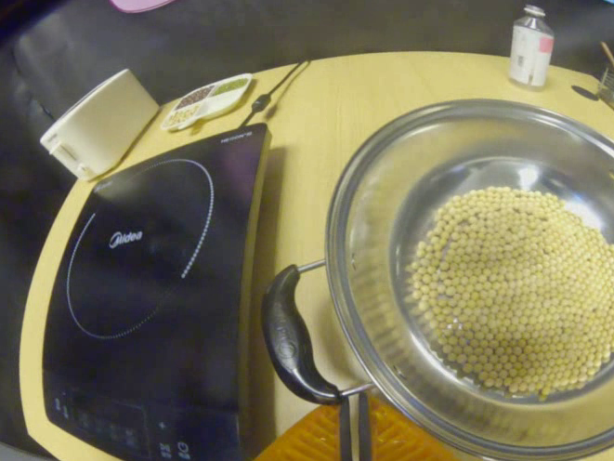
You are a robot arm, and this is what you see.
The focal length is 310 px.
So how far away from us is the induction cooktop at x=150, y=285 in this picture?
20.4 centimetres
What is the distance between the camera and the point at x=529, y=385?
13.0 centimetres
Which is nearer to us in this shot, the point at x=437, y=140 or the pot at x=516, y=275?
the pot at x=516, y=275
